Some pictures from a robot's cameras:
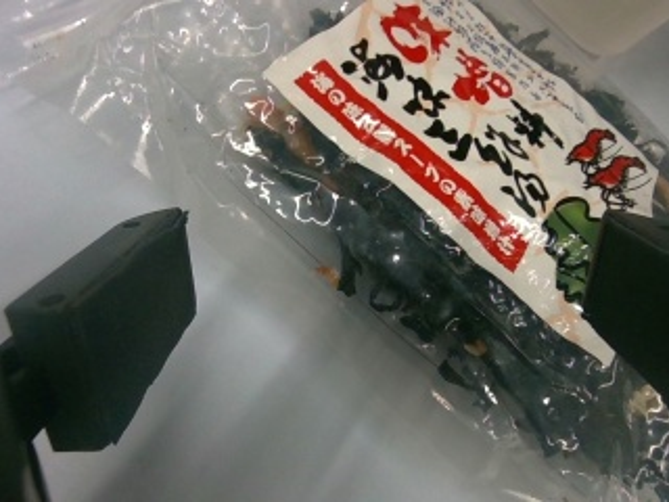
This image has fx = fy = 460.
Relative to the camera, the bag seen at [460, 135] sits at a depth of 0.13 m.
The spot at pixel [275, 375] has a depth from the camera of 0.12 m.
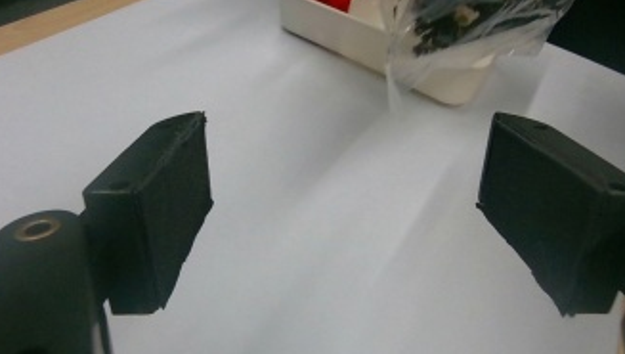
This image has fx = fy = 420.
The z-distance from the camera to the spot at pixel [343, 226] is 0.29 m.
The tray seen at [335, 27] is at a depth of 0.39 m.
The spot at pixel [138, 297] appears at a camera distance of 0.08 m.
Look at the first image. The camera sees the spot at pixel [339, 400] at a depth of 0.12 m.
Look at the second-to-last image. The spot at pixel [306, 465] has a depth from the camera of 0.11 m.
